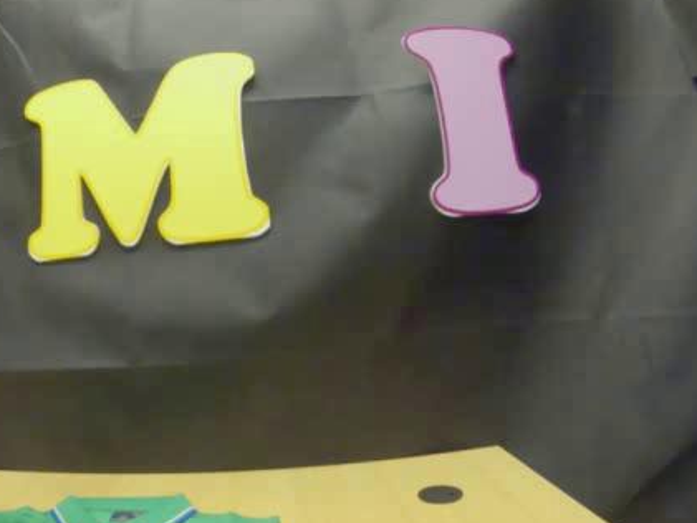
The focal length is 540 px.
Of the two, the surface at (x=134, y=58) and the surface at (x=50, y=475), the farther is the surface at (x=134, y=58).
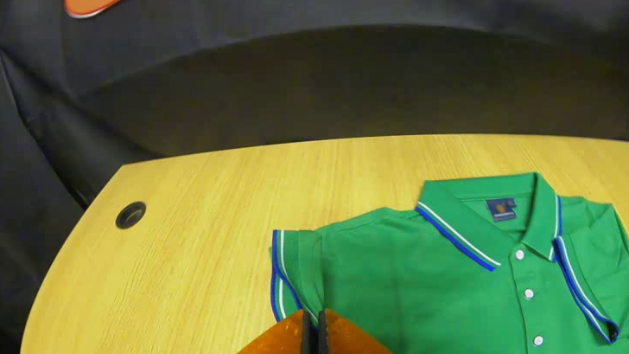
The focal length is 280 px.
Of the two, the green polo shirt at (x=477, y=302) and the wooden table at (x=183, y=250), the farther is the wooden table.
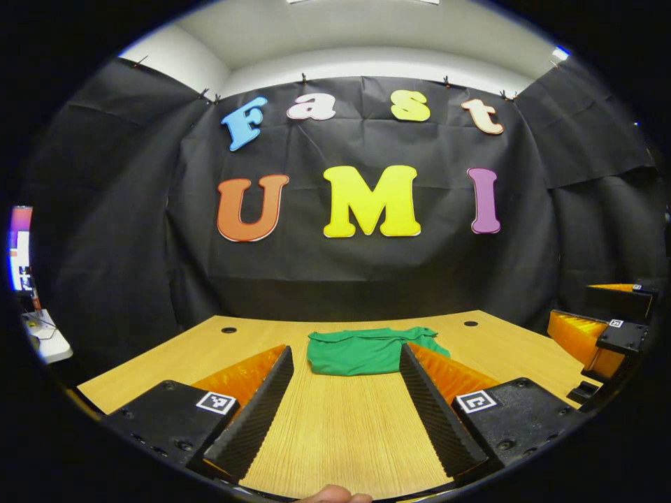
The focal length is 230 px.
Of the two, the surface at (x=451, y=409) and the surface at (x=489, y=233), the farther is the surface at (x=489, y=233).
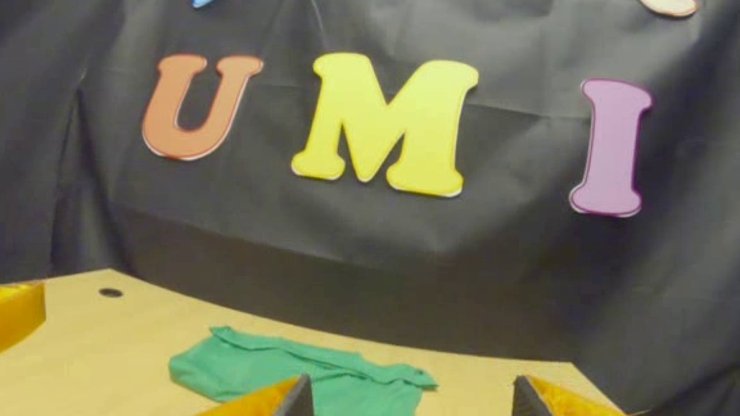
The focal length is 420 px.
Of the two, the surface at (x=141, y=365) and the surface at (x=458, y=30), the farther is the surface at (x=458, y=30).
